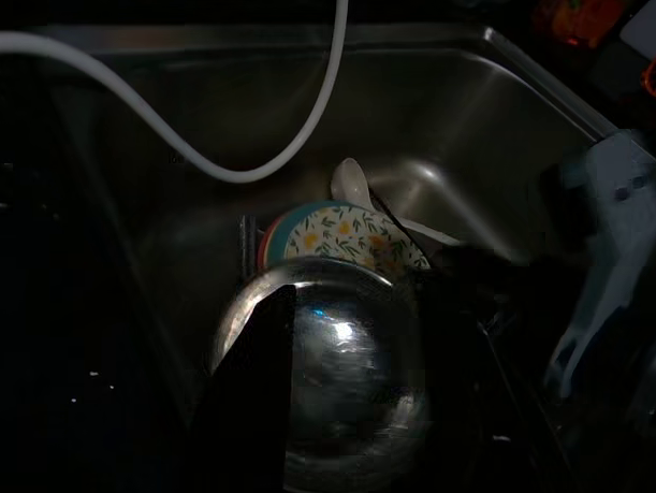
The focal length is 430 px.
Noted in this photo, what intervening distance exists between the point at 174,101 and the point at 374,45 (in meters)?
0.216

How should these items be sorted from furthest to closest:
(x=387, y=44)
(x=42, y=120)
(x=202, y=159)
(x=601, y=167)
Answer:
1. (x=387, y=44)
2. (x=202, y=159)
3. (x=42, y=120)
4. (x=601, y=167)

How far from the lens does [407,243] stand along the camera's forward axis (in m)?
0.516

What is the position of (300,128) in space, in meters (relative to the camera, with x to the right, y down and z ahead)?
(-0.031, -0.128, 0.462)

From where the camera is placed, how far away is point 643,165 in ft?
0.507

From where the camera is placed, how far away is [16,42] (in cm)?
23.0

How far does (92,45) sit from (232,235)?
0.221m

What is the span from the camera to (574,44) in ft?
1.804

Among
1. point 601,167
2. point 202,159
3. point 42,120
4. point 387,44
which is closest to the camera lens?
point 601,167

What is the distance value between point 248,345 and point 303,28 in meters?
0.374

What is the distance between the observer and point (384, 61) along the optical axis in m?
0.459

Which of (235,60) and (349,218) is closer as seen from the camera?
(235,60)

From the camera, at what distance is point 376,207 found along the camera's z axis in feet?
1.834

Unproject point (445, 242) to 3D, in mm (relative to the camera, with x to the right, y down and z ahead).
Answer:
(153, -5, 562)

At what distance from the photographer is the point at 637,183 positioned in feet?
0.501

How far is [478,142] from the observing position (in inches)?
22.72

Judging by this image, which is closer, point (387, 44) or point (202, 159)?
point (202, 159)

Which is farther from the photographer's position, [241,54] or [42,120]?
[241,54]

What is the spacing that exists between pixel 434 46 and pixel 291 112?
0.191 m

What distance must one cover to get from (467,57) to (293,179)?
0.260m

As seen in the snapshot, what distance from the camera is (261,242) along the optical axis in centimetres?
42.9

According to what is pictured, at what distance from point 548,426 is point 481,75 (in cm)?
54.5

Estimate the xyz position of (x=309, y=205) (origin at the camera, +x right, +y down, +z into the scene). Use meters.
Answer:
(-0.021, -0.045, 0.474)
